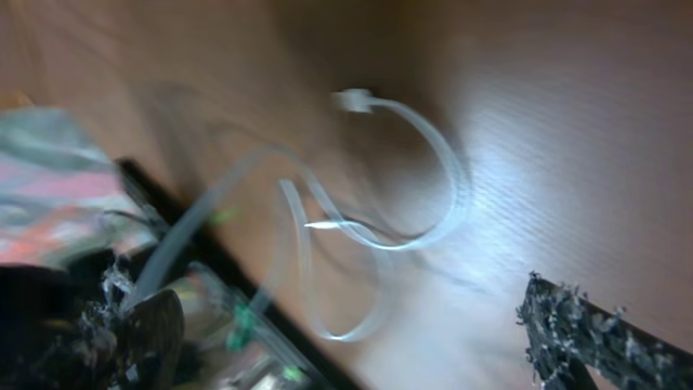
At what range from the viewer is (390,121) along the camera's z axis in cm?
21.6

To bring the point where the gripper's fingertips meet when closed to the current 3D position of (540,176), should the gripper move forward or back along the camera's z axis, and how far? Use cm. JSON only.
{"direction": "forward", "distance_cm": 7.7}

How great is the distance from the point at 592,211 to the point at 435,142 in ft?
0.273

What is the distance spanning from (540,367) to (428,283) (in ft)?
0.518

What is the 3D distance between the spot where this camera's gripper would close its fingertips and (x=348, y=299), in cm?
22.7

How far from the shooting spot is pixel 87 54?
1.666 feet

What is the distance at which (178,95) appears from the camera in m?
0.377

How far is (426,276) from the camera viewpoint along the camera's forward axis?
244mm

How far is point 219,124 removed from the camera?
34.3cm

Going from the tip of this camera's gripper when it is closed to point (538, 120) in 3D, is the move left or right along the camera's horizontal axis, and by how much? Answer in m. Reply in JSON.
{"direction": "right", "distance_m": 0.091}

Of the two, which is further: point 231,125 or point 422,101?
point 231,125

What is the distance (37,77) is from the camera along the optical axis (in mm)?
706

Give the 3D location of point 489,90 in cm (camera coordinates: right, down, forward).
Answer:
(7.2, -5.1, 17.2)

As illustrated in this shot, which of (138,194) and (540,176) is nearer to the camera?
(540,176)

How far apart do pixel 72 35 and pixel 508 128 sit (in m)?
0.633

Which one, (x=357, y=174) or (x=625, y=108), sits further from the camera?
(x=357, y=174)

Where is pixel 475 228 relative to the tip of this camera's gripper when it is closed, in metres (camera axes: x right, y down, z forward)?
(0.078, -0.015, 0.110)

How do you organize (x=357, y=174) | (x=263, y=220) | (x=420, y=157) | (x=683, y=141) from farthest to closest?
(x=263, y=220), (x=357, y=174), (x=420, y=157), (x=683, y=141)

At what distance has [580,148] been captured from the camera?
156 millimetres

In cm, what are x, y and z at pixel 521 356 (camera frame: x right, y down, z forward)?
(11.1, 10.2, 21.7)

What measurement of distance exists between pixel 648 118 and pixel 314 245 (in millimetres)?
243

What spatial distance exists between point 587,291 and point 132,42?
0.484 metres

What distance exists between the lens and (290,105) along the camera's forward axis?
10.55 inches

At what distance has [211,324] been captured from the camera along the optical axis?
1.439 ft

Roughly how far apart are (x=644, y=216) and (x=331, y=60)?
0.185 metres

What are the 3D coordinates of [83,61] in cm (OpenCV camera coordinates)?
(-39.4, -20.1, 52.8)

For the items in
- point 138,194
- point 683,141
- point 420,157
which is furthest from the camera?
point 138,194
